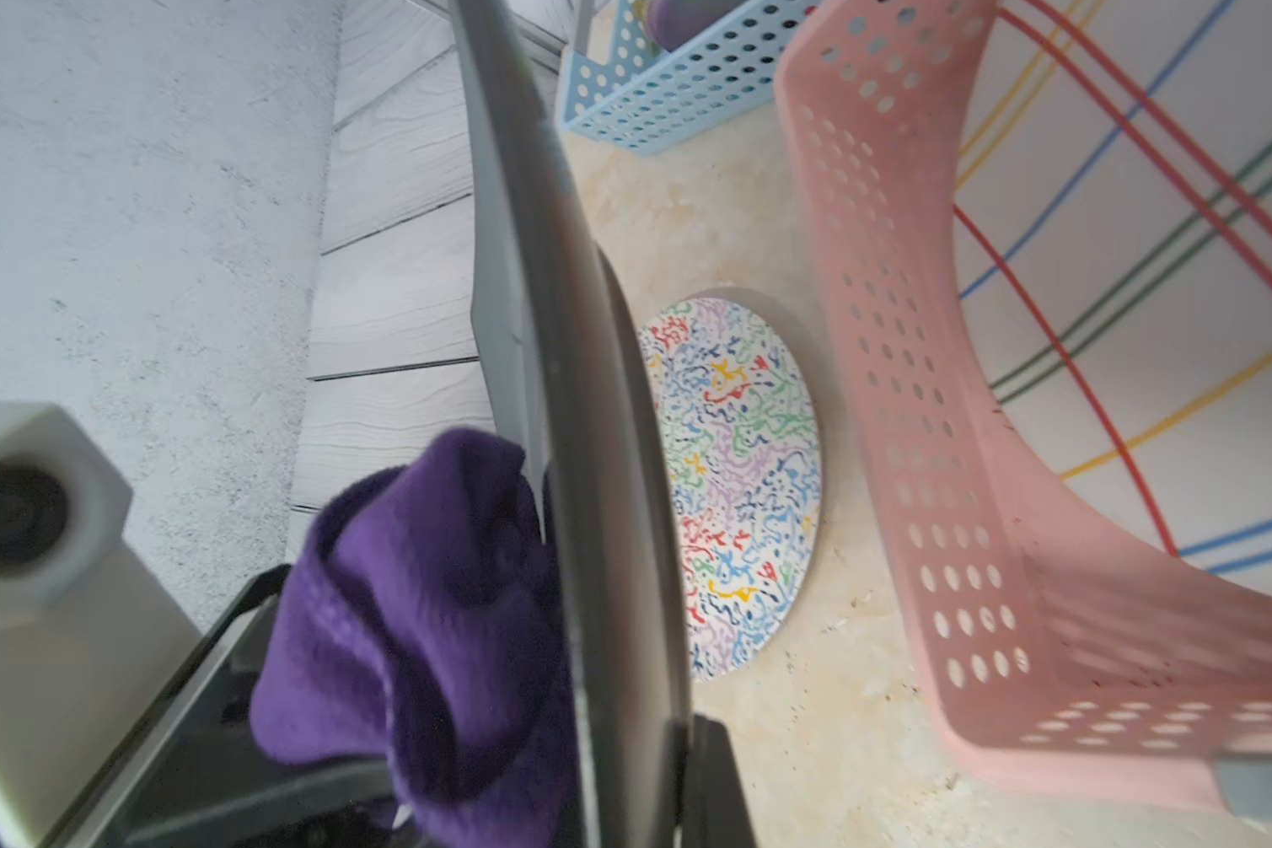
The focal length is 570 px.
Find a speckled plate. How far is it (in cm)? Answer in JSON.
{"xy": [738, 477], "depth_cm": 36.3}
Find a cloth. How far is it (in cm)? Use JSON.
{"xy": [414, 599], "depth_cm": 8.7}
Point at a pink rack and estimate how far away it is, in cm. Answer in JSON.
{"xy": [913, 407], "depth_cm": 23.3}
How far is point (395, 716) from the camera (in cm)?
8.4
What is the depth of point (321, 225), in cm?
58.3
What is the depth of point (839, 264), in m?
0.238
